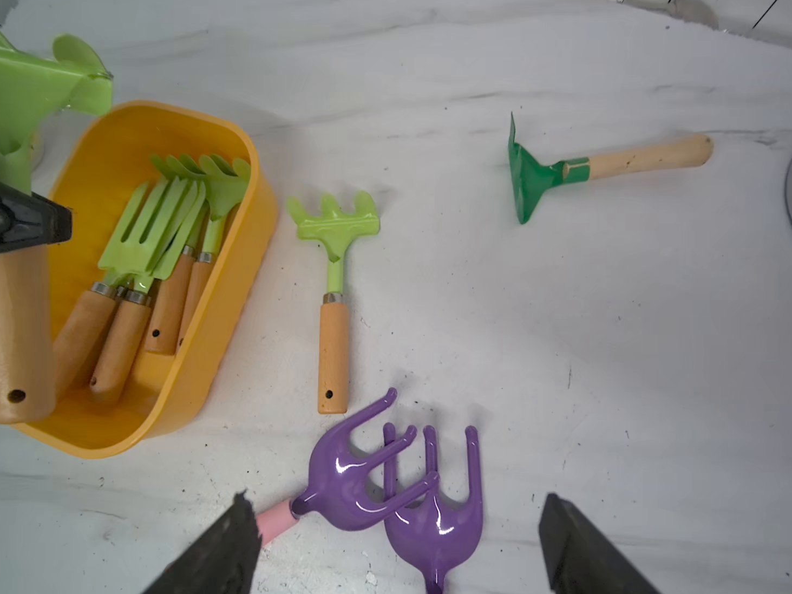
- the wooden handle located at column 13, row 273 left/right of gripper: left
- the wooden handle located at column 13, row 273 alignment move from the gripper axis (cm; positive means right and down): [-19.5, -2.4]
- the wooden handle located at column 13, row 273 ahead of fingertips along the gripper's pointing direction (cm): 10.5
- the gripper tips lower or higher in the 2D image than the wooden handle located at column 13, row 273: lower
